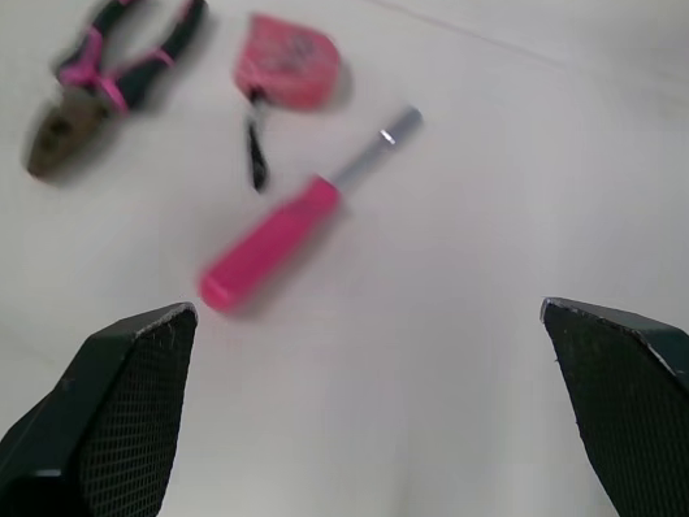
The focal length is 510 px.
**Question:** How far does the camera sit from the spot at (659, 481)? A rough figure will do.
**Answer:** 3 inches

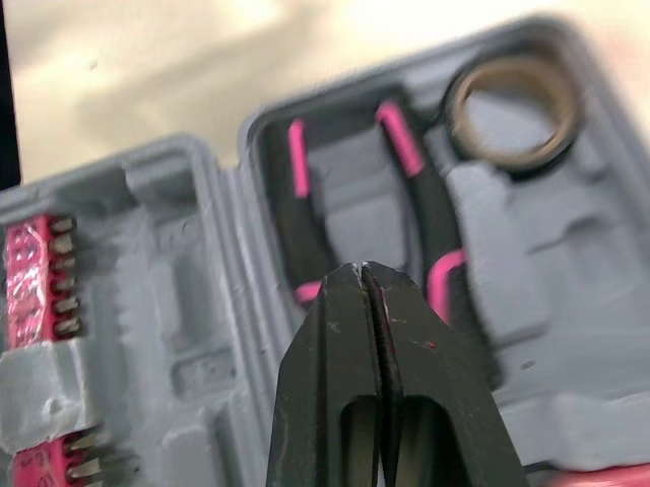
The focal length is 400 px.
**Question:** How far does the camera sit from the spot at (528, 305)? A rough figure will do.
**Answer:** 5 inches

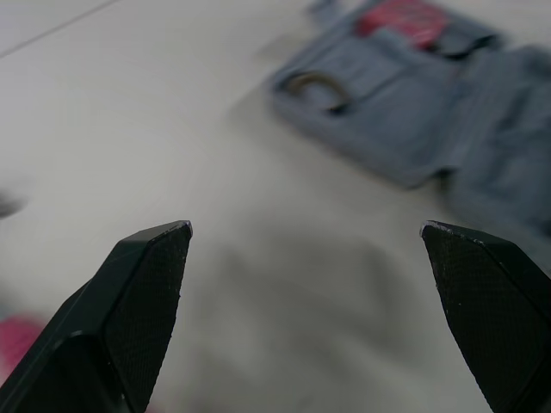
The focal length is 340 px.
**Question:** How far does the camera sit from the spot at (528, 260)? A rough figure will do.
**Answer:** 3 inches

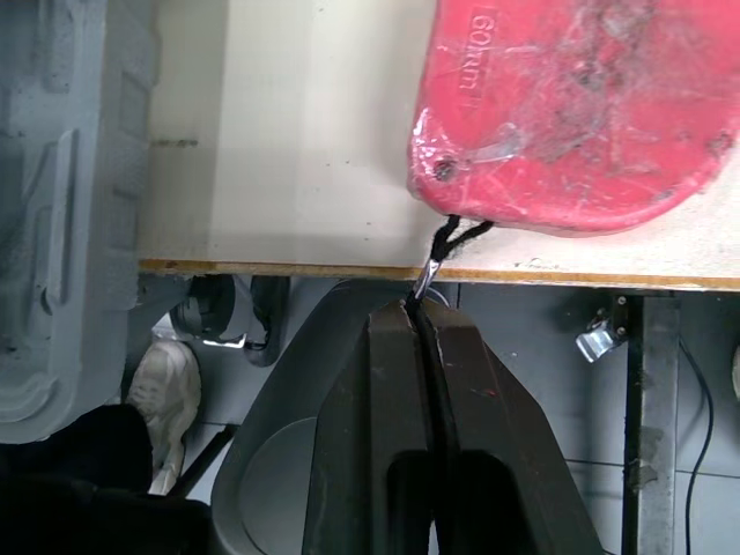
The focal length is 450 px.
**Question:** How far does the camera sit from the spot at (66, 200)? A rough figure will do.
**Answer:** 4 inches

